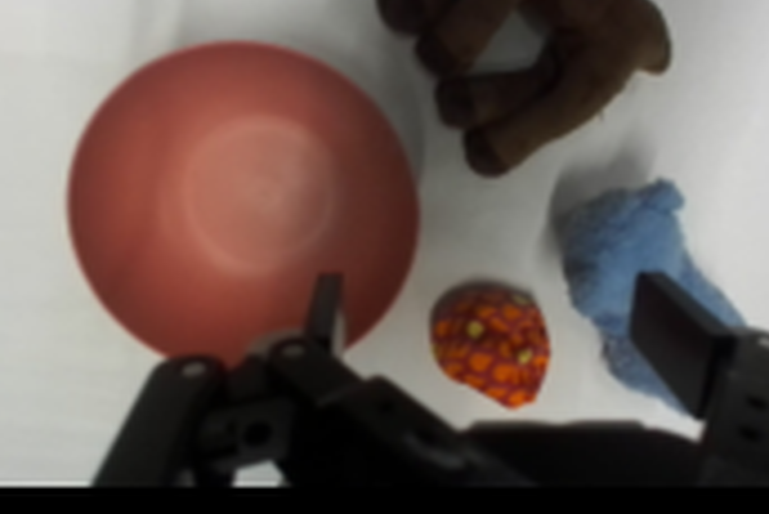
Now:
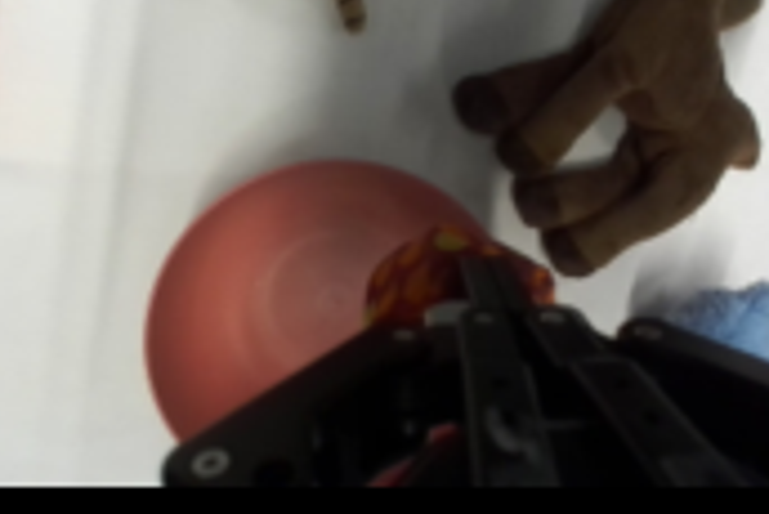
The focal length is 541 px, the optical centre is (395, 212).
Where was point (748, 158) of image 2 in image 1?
[659, 62]
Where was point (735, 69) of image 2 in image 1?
out of view
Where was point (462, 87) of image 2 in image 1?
out of view
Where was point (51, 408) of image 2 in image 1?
[3, 285]
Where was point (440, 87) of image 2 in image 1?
out of view
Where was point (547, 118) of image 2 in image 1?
[459, 14]
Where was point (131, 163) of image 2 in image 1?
[70, 52]
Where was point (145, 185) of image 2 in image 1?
[83, 75]
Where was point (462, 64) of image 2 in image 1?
out of view
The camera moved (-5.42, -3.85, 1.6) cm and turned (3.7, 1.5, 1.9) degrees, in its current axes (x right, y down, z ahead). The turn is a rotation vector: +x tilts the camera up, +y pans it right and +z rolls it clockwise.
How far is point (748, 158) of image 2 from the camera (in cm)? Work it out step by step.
Same point in image 1: (659, 62)
Lens distortion: small
Corrected for the turn = (659, 62) rotated by (-3.7, -1.5, -1.9) degrees = (633, 92)
Parallax in x = 633 - 748 = -115 px
Pixels from centre = 633 - 395 = 238 px
Depth = (focal length * move right - pixels from centre * move ahead) / parallax = (541 * (-5.42) - 238 * 1.6) / (-115) = (-2932.22 - 380.8) / (-115) = -3313.02 / (-115) = 28.8 cm
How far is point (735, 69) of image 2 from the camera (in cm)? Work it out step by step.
Same point in image 1: out of view, so can't triangulate
Depth by eye ≈ 31.0 cm
